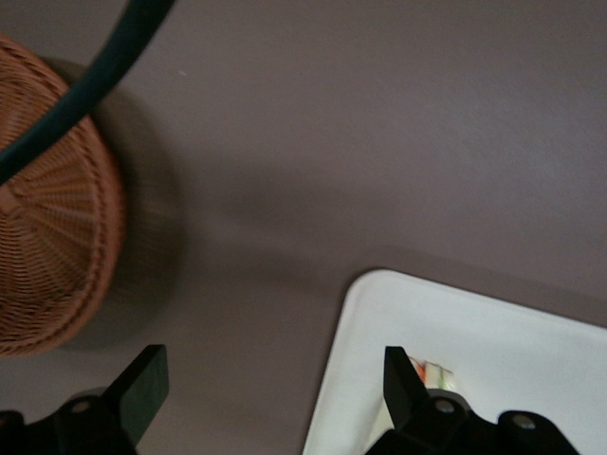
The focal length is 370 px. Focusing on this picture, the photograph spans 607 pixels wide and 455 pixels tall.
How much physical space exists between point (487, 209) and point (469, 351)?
12.6cm

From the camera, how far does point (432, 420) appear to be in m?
0.10

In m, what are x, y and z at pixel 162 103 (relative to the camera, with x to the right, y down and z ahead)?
(-0.128, -0.115, 0.327)

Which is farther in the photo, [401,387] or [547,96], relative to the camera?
[547,96]

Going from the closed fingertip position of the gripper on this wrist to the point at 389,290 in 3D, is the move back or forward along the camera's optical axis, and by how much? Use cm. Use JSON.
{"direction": "forward", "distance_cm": 15.8}

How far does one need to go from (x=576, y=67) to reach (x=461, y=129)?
0.286 ft

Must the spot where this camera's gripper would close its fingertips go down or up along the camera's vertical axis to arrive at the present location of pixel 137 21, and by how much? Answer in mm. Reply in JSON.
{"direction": "up", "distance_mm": 125}

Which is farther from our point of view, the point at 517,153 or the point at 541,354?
the point at 541,354

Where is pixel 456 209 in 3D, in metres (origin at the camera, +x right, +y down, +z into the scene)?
(0.124, -0.019, 0.302)

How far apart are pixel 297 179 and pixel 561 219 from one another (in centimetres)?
21.5

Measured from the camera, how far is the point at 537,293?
0.30m

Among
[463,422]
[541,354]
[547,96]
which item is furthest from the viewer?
[541,354]

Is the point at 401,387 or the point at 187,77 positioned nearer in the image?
the point at 401,387

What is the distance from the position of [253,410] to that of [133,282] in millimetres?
179

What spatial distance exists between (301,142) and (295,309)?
0.15m

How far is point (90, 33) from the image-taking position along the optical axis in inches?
12.84

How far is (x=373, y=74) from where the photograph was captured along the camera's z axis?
11.52 inches

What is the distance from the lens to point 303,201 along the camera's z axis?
323 millimetres

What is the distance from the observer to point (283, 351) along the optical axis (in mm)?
357

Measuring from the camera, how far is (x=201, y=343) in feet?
1.22

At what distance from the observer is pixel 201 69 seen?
0.32 metres

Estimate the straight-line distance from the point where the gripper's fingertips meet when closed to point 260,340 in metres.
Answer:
0.20

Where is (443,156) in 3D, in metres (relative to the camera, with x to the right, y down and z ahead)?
(0.111, -0.061, 0.296)

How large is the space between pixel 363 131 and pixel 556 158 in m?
0.15

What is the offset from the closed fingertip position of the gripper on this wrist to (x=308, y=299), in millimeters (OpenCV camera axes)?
(15, 9, 177)

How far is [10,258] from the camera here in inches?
14.64

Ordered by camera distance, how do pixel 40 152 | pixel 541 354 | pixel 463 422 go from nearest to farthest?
pixel 463 422 < pixel 40 152 < pixel 541 354
